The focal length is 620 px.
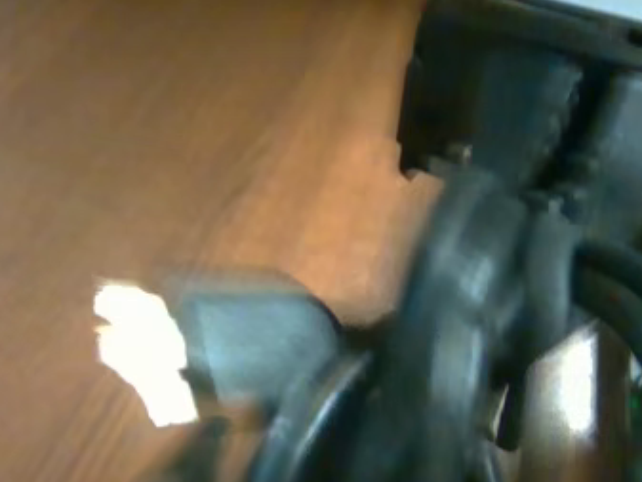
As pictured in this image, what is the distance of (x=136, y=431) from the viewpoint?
0.414 metres

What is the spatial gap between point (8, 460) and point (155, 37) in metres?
0.486

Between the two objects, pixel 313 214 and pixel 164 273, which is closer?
pixel 164 273

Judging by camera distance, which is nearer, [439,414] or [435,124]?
[439,414]

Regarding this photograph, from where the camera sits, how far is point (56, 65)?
0.659m

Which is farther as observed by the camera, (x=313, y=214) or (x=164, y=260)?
(x=313, y=214)

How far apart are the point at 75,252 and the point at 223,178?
5.74 inches

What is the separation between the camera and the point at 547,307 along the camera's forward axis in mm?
97

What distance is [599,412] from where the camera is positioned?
1.426ft

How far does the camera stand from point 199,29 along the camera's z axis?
2.348 ft

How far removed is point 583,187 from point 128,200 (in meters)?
0.472

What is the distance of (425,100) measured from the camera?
0.563ft

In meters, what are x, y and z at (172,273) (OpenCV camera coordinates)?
(-0.120, 0.026, 0.497)

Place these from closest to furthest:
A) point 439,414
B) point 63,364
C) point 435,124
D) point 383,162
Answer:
point 439,414 < point 435,124 < point 63,364 < point 383,162

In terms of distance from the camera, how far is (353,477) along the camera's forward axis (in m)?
0.079

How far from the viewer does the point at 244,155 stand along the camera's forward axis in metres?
0.587

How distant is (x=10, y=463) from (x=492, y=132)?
15.32 inches

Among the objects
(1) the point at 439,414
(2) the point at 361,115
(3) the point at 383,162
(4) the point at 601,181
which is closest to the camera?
(1) the point at 439,414

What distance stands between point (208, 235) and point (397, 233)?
0.162 m

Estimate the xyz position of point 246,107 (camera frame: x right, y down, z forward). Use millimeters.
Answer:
(-76, -137, 630)

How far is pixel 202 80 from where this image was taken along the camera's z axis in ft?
2.152

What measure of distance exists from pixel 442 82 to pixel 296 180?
41.0cm

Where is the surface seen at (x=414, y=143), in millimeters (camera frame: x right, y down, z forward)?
(28, -29, 186)
